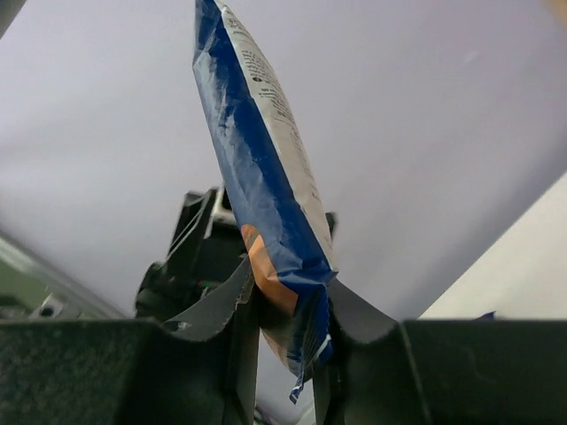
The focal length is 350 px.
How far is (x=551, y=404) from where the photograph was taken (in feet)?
0.10

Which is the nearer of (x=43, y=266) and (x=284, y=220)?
(x=284, y=220)

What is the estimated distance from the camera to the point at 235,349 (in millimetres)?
67

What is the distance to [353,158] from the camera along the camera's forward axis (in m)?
0.66

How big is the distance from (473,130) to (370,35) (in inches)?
10.43

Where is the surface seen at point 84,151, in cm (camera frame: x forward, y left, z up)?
(64.3, 37.8, 12.1)

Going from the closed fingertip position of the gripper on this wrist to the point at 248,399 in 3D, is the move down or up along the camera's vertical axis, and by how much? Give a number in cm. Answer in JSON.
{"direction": "down", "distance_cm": 2.7}

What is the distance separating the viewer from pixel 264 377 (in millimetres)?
766

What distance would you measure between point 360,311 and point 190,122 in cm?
61.9

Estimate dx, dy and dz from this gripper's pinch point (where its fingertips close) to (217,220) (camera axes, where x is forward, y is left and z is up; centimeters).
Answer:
(18.6, 6.5, 1.6)

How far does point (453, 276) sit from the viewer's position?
2.394ft

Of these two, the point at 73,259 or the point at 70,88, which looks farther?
the point at 73,259

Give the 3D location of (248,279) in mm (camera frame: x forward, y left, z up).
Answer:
(111, 12, -20)

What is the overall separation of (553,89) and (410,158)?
29.4cm

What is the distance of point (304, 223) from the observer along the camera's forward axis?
9.2 cm

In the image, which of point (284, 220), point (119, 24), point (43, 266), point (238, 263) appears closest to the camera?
point (284, 220)

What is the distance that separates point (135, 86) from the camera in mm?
620

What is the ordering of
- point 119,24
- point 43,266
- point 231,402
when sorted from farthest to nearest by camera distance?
point 43,266
point 119,24
point 231,402

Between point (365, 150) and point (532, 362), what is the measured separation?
0.65 m

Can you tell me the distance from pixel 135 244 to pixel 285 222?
0.67 m

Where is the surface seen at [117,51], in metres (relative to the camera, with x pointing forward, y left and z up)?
(0.605, 0.299, 0.290)

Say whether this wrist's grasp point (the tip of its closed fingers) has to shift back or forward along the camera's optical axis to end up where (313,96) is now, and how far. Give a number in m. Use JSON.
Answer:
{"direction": "forward", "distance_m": 0.482}

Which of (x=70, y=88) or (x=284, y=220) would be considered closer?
(x=284, y=220)

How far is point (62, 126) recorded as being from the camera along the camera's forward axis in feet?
2.07

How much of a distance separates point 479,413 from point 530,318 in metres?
0.61

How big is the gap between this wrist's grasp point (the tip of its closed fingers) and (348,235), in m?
0.56

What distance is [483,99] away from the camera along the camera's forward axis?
25.42 inches
